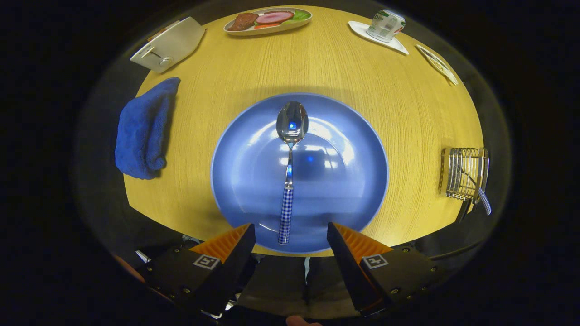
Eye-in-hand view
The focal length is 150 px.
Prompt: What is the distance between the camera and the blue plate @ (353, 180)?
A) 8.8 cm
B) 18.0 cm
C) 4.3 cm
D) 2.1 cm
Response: B) 18.0 cm

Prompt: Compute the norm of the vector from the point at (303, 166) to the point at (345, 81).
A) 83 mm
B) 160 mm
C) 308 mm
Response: B) 160 mm

